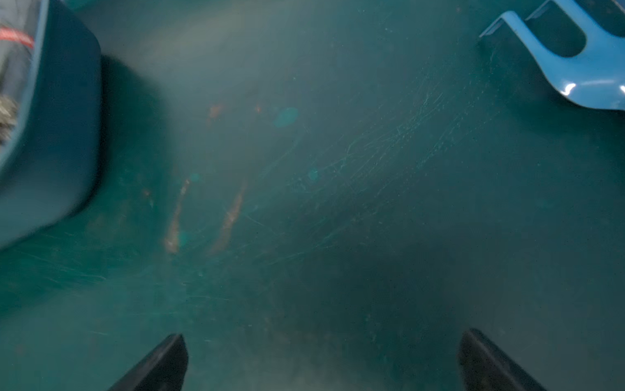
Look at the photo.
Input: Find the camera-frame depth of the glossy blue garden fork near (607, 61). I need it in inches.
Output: 6.0 in.
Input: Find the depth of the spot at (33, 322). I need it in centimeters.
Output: 20.5 cm.
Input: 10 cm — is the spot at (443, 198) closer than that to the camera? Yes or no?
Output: No.
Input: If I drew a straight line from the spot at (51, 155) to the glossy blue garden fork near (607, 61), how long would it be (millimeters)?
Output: 356 mm.
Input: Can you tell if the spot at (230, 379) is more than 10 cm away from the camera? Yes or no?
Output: Yes.
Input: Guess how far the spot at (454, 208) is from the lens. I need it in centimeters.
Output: 16.7 cm.
